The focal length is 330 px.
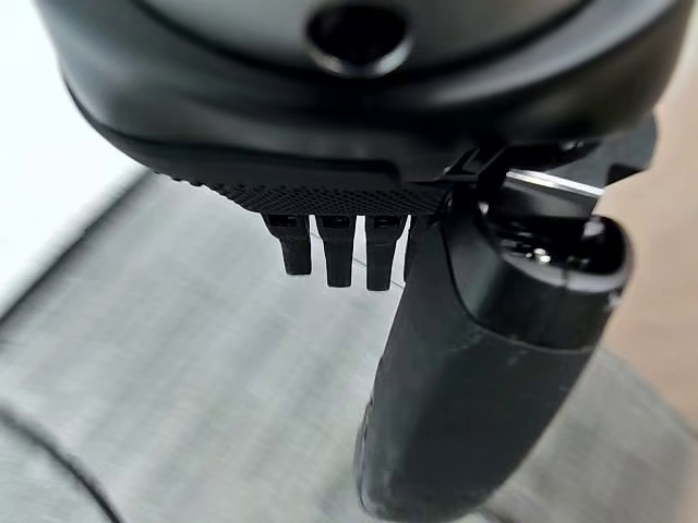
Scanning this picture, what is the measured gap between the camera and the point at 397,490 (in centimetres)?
8.0

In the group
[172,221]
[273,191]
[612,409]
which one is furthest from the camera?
[172,221]

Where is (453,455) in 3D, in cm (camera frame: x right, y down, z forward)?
(1.9, 3.8, 6.9)

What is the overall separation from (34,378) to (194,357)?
0.27 m

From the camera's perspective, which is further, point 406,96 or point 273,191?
point 273,191

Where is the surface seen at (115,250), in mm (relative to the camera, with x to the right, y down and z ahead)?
(-464, -44, 618)

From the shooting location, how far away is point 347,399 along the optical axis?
52.6 centimetres

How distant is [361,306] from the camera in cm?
58.0

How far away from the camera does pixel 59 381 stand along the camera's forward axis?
0.54 meters

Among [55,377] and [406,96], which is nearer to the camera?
[406,96]

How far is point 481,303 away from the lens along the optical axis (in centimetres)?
5.3

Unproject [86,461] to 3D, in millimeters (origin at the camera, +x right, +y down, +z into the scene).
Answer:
(-428, 291, 505)

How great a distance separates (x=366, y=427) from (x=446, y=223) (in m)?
0.06

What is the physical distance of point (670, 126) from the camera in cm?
28.8

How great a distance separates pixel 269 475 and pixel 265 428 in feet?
0.21

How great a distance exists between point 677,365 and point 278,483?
0.59 m

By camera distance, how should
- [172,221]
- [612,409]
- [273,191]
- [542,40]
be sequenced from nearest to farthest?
1. [542,40]
2. [273,191]
3. [612,409]
4. [172,221]

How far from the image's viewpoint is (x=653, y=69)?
4.0cm

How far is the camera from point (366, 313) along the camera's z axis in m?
0.57

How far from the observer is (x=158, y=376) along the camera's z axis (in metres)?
0.55

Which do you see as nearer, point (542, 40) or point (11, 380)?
point (542, 40)

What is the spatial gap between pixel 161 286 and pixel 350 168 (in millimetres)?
651

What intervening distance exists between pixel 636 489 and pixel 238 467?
23.08 inches
